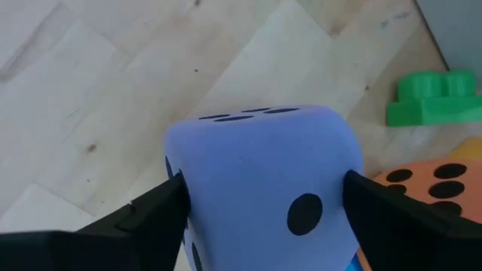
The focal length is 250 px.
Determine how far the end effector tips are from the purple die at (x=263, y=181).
2.5 centimetres
